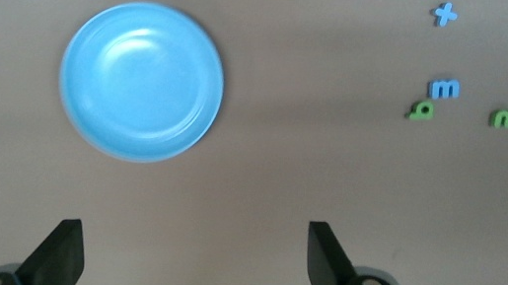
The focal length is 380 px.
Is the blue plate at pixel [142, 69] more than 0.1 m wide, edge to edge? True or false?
True.
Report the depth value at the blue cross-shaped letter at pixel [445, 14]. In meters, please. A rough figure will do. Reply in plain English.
The range from the camera to the blue cross-shaped letter at pixel [445, 14] is 0.49 m.
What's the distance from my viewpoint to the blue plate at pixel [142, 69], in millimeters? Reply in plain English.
From where the picture was taken, the blue plate at pixel [142, 69] is about 490 mm away.
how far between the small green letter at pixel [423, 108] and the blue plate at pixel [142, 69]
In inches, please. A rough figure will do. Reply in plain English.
A straight line from the small green letter at pixel [423, 108] to the blue plate at pixel [142, 69] would be 15 in long.
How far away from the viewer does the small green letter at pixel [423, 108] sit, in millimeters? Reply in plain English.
From the viewpoint of this photo, the small green letter at pixel [423, 108] is 521 mm away.
